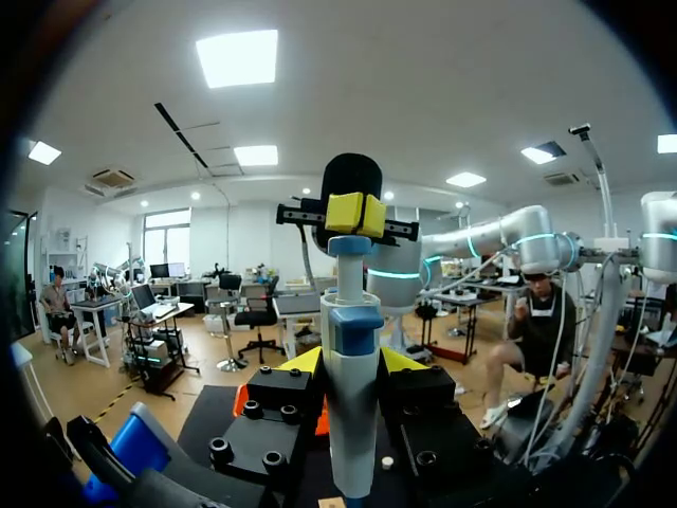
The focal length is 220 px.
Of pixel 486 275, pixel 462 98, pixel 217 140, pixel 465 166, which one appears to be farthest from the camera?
pixel 486 275

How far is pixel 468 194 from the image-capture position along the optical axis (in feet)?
15.522

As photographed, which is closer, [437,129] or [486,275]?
[437,129]

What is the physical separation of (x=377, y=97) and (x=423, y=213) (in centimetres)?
489.5

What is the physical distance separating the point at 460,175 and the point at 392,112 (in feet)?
7.608

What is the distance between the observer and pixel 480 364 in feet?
6.497

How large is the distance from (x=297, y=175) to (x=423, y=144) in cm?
212.7

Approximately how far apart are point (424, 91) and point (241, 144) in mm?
2217

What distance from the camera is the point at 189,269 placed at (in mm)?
4456

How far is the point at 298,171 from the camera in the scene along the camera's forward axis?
358.8cm

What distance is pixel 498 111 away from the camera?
60.05 inches

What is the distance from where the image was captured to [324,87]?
4.923 feet

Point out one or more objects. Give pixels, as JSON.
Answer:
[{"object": "pipette", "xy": [351, 392]}]

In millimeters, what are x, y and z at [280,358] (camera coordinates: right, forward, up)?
(-811, 2415, -1102)

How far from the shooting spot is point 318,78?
1.376m

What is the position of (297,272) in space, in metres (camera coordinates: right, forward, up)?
(-1.214, 5.197, -0.175)

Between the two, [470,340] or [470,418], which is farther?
[470,340]

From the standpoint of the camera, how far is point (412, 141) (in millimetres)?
2554
